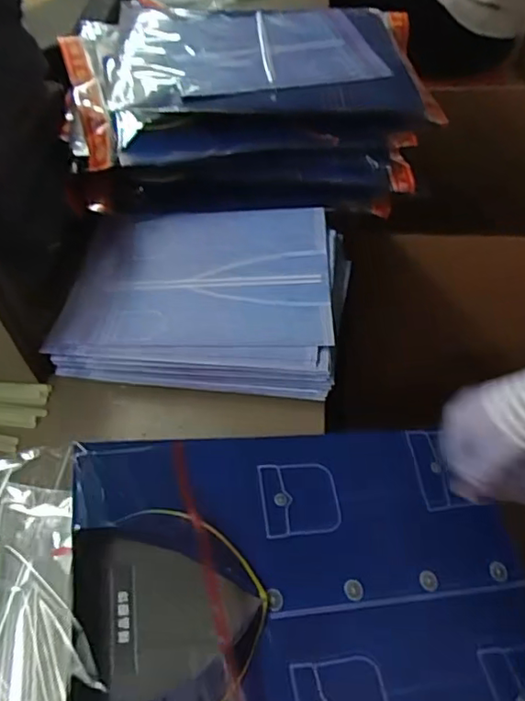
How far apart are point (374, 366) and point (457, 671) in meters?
0.755

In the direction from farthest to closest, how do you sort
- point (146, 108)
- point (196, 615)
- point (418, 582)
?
point (146, 108) → point (418, 582) → point (196, 615)

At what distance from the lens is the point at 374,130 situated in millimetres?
724

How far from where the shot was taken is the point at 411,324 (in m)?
1.146

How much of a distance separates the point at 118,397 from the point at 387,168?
0.417 m

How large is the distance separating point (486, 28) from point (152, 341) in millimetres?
1245

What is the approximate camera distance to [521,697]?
0.460m

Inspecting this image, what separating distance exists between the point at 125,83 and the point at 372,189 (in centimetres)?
33.8

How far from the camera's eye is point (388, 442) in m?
0.567

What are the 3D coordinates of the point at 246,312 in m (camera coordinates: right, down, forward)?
(-0.018, -0.041, 0.642)

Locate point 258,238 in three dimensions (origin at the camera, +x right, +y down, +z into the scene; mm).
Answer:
(-5, -134, 699)

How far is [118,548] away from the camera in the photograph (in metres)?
0.460

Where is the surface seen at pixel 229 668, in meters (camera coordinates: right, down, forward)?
(-0.024, 0.230, 0.427)

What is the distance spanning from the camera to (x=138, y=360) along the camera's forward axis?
1.953 ft

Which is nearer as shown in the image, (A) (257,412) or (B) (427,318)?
(A) (257,412)

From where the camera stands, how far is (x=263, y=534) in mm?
494

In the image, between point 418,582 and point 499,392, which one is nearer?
point 499,392

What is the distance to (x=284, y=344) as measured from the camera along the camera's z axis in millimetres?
604

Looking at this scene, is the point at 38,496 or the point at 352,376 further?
the point at 352,376

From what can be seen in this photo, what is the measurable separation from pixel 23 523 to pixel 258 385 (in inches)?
9.69

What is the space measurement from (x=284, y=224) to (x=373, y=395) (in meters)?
0.597

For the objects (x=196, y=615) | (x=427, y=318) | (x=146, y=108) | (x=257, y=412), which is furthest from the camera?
(x=427, y=318)

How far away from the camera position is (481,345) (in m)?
1.165
